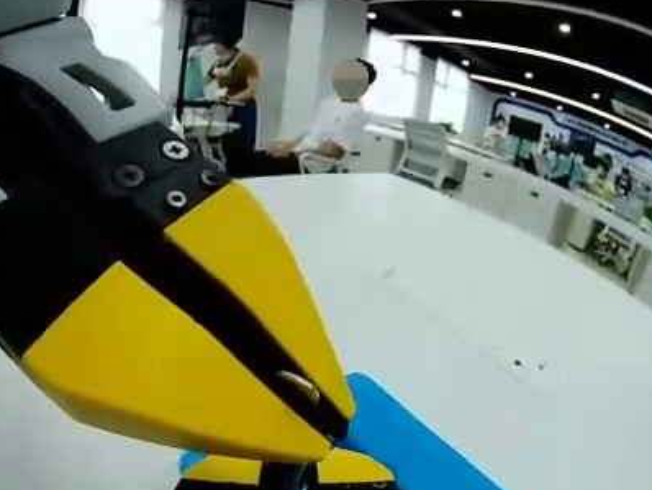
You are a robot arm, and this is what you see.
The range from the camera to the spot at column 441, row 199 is 91.5 cm.
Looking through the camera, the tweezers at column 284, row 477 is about 7.7 cm away.
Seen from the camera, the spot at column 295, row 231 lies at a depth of 53.3 cm.
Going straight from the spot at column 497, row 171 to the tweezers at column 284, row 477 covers 259.9 cm.
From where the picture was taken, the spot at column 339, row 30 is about 341.3 cm away.
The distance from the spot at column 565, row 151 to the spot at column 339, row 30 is 339.0 cm.
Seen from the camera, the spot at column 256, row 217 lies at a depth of 6.4 cm.
